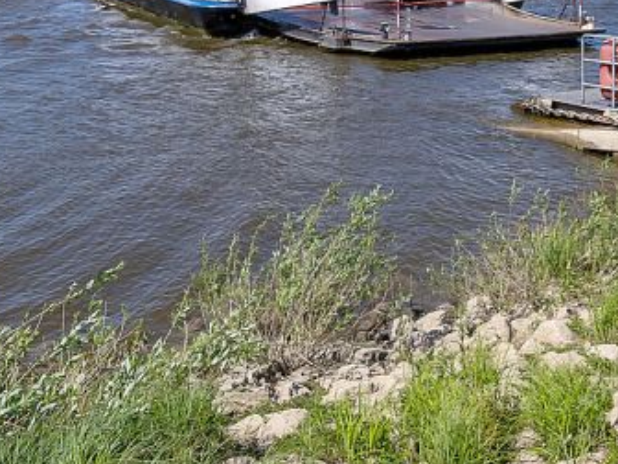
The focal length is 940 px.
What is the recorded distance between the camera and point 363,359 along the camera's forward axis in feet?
24.4

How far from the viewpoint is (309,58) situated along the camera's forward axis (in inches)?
1046

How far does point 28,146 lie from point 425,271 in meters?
9.31

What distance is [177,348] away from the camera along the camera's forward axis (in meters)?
7.41

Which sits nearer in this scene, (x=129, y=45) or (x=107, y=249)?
(x=107, y=249)

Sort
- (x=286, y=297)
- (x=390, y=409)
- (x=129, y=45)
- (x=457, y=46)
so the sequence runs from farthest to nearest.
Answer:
(x=129, y=45) → (x=457, y=46) → (x=286, y=297) → (x=390, y=409)

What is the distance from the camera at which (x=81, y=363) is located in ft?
21.6

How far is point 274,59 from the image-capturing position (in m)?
26.6

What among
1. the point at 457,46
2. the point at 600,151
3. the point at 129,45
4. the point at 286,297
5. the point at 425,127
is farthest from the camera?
the point at 129,45

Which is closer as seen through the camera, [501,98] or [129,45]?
[501,98]

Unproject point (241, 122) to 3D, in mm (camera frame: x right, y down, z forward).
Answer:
(-1387, -2218, 18954)

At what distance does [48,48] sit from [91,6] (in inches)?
561

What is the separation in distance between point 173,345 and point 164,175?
21.8 feet

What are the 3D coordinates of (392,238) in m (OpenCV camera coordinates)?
(0.95, 0.07, 11.10)

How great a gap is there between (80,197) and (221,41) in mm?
18114

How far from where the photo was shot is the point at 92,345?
7.01m

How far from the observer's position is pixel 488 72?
77.0ft

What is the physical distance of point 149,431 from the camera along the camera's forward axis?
5.21 m

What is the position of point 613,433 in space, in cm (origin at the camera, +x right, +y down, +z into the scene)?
(159, 106, 512)

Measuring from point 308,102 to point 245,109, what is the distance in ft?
4.83

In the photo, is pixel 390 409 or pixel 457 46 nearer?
pixel 390 409

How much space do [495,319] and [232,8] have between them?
22.7m

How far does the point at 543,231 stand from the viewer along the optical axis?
9599 mm
